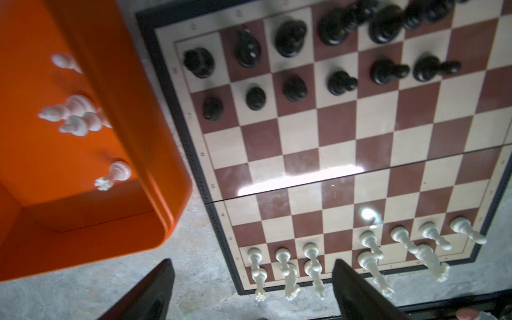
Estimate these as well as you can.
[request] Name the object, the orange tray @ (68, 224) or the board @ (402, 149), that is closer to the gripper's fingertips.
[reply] The board
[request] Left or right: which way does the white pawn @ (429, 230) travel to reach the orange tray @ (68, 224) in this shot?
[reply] Left
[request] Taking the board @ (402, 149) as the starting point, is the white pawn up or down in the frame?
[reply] Down
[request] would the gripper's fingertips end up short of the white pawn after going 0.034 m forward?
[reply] Yes
